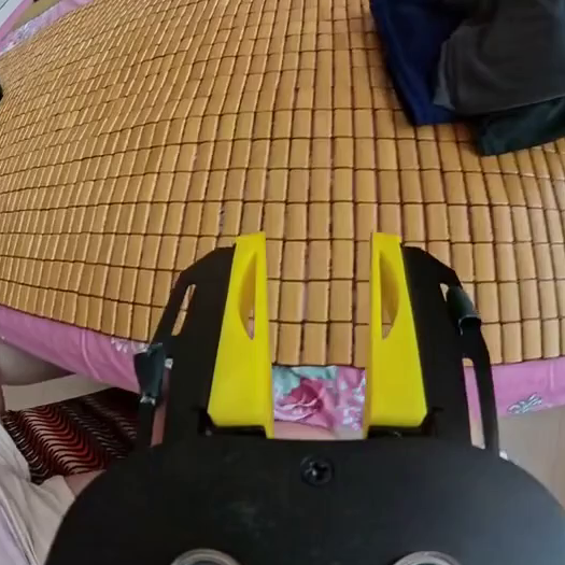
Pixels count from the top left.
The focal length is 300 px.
(1) whether the surface at [336, 22] is farther from the viewer than the surface at [362, 358]
Reply YES or NO.
Solution: YES.
(2) What's the depth to the surface at [114, 363]? In inches, please. Use a full sentence.
Solution: The distance from the camera to the surface at [114, 363] is 14.9 inches.
(3) Quick one: depth of the surface at [295, 375]? In inches, please. Use a full sentence.
Solution: The range from the camera to the surface at [295, 375] is 12.7 inches.
(4) Based on this photo, what's the distance between the surface at [154, 24] and the surface at [445, 31]? In inches, please. Use a full sentence.
Solution: In the real scene, the surface at [154, 24] and the surface at [445, 31] are separated by 24.0 inches, point to point.
(5) Is the surface at [540, 347] out past 5 inches from the camera? Reply YES or NO.
Solution: YES.
(6) In this image, which is closer: the surface at [445, 31] or the surface at [154, 24]? Use a full sentence.
Solution: Between the surface at [154, 24] and the surface at [445, 31], the nearer to the camera turns out to be the surface at [445, 31].
